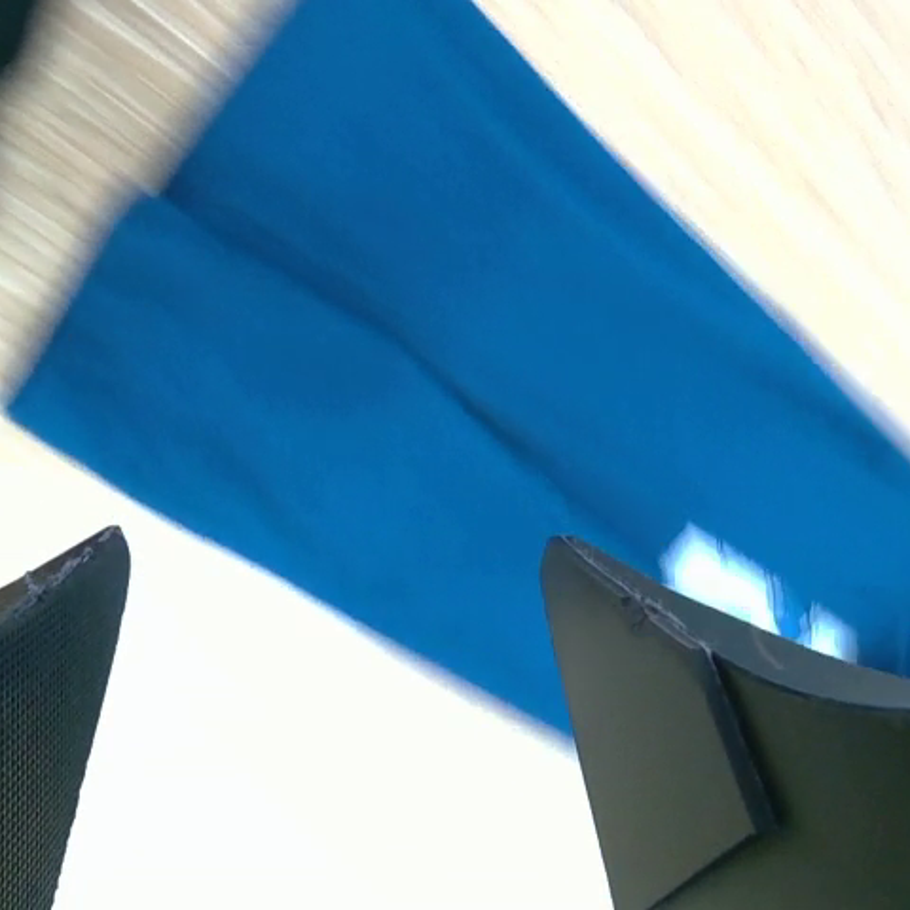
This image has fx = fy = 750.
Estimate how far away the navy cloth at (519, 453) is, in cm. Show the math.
Physical size ≈ 20.2 cm
Opposite edges: (399, 643), (670, 217)
Apparent size = √((670 - 399)² + (643 - 217)²) = 505 px
Distance from the camera = focal length × physical size / apparent size = 750 × 20.2 / 505 = 30.0 cm
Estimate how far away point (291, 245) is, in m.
0.26
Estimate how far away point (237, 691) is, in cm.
29.3
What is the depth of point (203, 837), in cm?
30.5
